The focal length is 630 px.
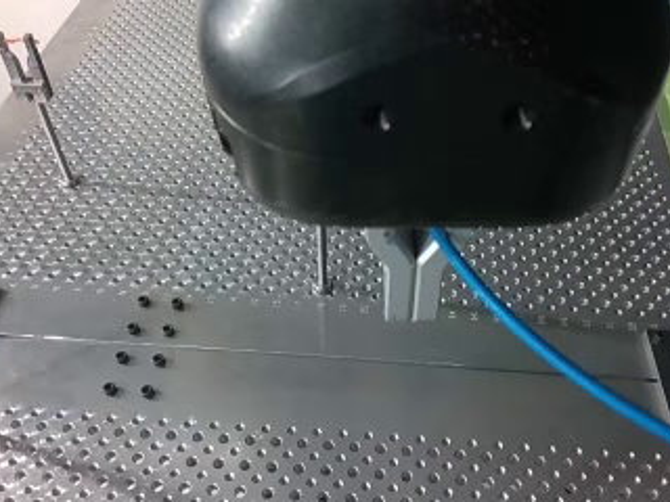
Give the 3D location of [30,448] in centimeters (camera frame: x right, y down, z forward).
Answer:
(-22.8, 14.9, 48.5)

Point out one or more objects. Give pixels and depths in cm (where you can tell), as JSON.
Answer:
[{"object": "cable", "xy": [560, 367]}, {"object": "clip post", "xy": [28, 80], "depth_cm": 60.3}]

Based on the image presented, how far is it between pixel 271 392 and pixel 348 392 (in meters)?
0.063

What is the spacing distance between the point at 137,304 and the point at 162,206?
0.427ft

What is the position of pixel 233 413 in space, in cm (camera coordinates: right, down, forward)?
(-8.0, 12.9, 50.5)

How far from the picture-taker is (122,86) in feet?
2.695

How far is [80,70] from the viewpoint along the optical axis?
0.846 metres

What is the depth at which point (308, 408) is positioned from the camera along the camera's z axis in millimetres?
507

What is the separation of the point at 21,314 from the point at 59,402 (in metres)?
0.105

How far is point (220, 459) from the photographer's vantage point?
0.477 meters

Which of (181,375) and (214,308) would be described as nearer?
(181,375)

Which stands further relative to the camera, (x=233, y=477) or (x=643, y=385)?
(x=643, y=385)

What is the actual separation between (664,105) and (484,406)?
520mm

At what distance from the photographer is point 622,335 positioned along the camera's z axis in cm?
55.5

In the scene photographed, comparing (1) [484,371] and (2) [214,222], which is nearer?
(1) [484,371]

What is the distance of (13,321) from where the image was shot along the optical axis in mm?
568

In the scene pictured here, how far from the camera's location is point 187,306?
57.9 cm

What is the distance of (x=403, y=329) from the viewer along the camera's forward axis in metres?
0.561
